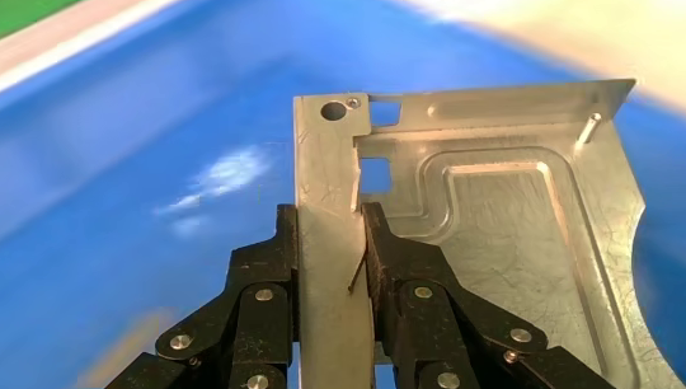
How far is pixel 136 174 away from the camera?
1.137ft

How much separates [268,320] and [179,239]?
0.216 meters

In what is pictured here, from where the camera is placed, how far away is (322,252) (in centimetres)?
15.7

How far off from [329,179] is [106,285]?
0.187 meters

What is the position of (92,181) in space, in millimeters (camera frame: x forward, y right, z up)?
(343, -162, 9)

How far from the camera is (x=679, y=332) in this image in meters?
0.274

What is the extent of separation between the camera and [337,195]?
6.58 inches

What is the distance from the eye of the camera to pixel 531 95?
191mm

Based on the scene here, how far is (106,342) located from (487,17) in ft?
1.341

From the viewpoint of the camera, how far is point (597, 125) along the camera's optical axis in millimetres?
196

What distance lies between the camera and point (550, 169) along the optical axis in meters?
0.190

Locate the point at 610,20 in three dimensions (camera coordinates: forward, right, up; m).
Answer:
(0.487, 0.222, 0.145)

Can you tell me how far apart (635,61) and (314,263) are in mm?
399

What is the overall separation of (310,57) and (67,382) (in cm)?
26.5

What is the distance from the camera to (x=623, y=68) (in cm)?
45.0

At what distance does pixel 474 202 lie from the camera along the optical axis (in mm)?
184

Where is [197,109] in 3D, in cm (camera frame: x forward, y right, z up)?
(38.2, -10.2, 5.9)

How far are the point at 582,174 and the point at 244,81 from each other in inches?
10.56

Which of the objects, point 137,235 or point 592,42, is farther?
point 592,42

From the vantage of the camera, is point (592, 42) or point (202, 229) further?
point (592, 42)
